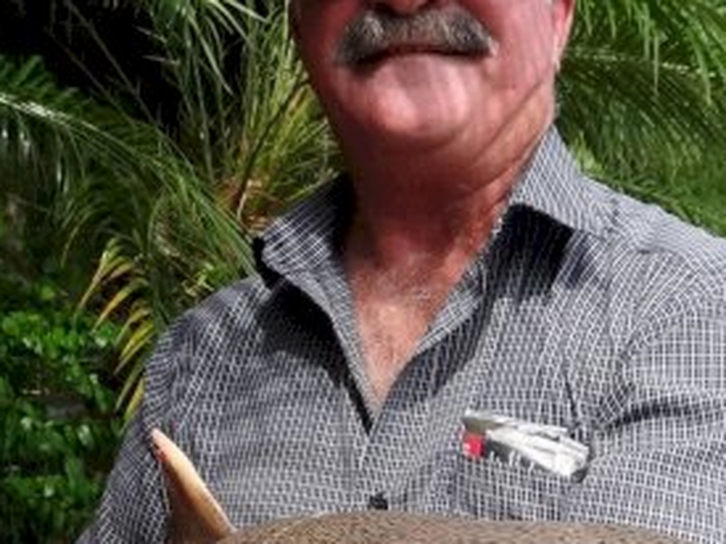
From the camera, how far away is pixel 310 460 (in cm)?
221

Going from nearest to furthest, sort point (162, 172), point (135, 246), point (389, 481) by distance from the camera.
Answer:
point (389, 481) → point (162, 172) → point (135, 246)

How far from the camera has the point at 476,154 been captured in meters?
2.33

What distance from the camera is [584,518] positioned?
1809 mm

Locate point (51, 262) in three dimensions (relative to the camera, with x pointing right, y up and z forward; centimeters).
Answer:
(-111, 3, 535)

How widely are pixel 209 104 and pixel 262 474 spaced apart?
4.80 m

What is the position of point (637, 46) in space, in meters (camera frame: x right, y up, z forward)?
(1.11, 0.91, 6.02)

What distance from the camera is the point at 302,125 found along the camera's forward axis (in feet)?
20.7

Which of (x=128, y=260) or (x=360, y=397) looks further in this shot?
(x=128, y=260)

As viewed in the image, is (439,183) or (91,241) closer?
(439,183)

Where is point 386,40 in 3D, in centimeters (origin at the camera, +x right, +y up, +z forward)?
(4, 36, 237)

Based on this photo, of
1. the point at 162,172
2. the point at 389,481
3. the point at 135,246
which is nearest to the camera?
the point at 389,481

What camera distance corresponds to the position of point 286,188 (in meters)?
6.37

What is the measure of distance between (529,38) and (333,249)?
1.57ft

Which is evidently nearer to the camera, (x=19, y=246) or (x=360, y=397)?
(x=360, y=397)

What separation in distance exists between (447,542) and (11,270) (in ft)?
12.5

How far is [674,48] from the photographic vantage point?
19.8 ft

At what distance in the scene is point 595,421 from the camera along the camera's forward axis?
6.53ft

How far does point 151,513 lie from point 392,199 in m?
0.66

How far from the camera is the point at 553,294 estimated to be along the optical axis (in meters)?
2.16

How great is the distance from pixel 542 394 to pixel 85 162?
2.83 meters

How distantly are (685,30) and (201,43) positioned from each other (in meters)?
1.88

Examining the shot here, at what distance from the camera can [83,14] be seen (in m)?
6.52
